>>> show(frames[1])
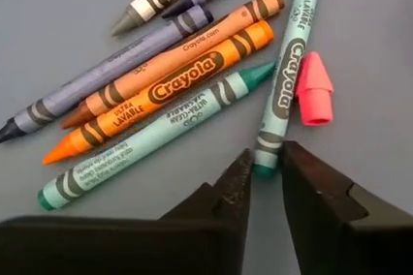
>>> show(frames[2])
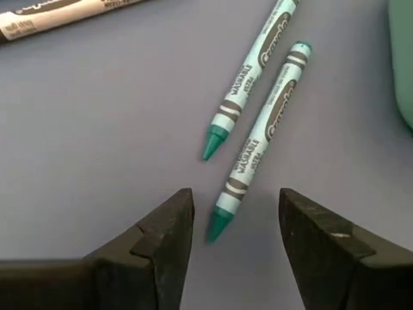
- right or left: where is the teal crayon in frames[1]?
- Left
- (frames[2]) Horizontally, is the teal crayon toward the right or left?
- Right
